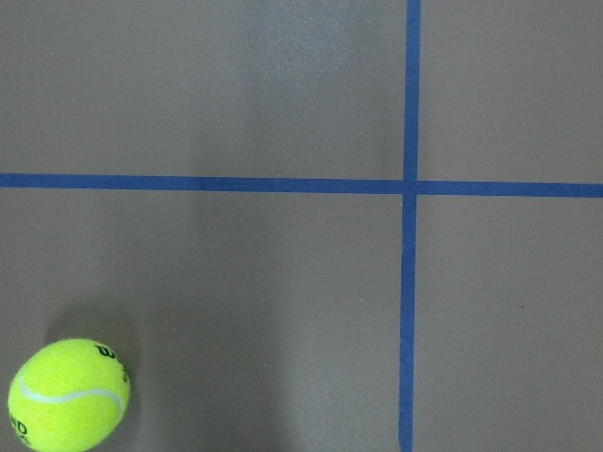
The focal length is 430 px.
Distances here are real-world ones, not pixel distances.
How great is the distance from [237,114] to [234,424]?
225mm

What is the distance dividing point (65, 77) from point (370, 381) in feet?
1.027

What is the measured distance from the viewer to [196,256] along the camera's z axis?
315 mm

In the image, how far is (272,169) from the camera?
315 millimetres

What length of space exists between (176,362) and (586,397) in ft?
0.980

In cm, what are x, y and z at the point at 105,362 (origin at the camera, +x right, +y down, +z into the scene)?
(-12.4, 8.7, 27.4)

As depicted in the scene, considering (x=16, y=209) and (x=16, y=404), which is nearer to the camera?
(x=16, y=404)

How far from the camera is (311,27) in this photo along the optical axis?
31.6 cm

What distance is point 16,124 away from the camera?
31.5 cm

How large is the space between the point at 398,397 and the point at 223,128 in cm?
23.3

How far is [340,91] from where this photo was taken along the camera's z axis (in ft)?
1.035

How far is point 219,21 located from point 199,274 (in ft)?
0.607

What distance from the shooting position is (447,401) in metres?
0.314

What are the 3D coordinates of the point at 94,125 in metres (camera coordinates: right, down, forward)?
(-0.150, -0.072, 0.315)

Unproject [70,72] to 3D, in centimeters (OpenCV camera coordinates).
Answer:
(-16.8, -11.1, 31.6)

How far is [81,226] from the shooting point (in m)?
0.315

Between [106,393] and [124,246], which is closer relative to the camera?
[106,393]

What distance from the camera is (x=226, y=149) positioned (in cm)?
31.5

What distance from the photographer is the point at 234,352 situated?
315 mm

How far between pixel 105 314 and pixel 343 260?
177mm
